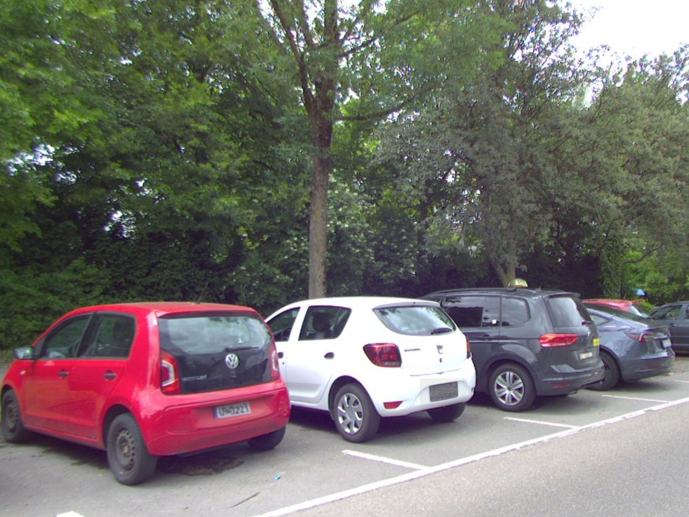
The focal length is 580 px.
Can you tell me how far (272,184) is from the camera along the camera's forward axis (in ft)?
56.5

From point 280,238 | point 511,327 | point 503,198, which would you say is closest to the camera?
point 511,327

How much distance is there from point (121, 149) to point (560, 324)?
1067 centimetres

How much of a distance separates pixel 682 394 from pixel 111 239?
14.6 meters

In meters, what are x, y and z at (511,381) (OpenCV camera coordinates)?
(2.26, 1.60, 7.64)

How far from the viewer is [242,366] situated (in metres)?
5.25

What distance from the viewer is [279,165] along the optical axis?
690 inches

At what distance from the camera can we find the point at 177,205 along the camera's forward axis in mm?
14522

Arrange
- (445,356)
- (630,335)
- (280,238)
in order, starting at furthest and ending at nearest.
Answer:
(280,238), (630,335), (445,356)

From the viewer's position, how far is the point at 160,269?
15322 mm

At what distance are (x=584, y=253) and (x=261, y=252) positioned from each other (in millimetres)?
17181

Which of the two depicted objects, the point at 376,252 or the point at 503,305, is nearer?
the point at 503,305

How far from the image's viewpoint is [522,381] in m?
7.52

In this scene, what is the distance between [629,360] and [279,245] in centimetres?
1036

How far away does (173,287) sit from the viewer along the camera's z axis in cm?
1538

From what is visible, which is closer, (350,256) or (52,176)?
(52,176)

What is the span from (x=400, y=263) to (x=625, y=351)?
11.2 m

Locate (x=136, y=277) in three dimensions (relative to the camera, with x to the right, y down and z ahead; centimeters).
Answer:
(-527, 47, 1514)

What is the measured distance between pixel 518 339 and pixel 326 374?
2772 millimetres

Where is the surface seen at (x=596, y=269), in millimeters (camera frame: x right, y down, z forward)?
(11828, 471, 26494)

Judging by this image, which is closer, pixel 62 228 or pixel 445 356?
pixel 445 356

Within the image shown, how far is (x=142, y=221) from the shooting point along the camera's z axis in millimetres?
14764

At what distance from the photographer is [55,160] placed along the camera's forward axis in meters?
13.3
